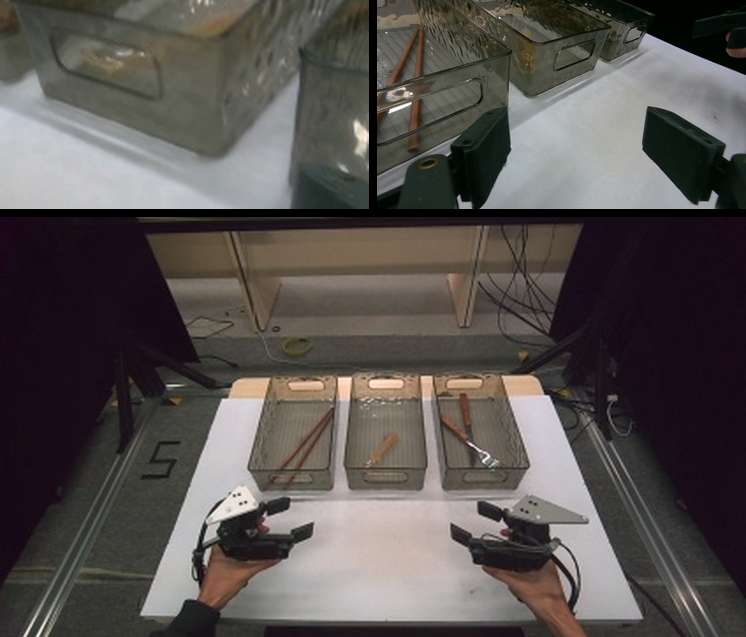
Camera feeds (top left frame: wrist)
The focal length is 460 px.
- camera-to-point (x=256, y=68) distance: 0.263 m
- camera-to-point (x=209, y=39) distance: 0.220 m
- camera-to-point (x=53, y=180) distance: 0.259 m
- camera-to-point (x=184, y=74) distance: 0.239 m
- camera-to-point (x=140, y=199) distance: 0.243 m
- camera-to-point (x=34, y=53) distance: 0.305 m
